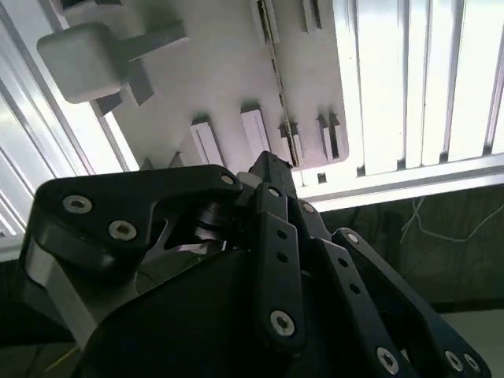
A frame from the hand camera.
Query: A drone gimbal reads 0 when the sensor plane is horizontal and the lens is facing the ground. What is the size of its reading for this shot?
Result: 33 degrees
